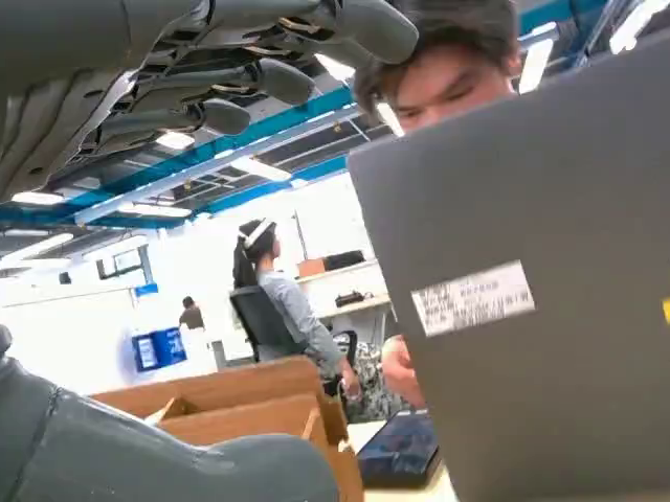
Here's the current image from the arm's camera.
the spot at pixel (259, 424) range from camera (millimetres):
235
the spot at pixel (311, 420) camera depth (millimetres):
210
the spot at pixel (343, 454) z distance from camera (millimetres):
235
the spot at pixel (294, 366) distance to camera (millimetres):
250
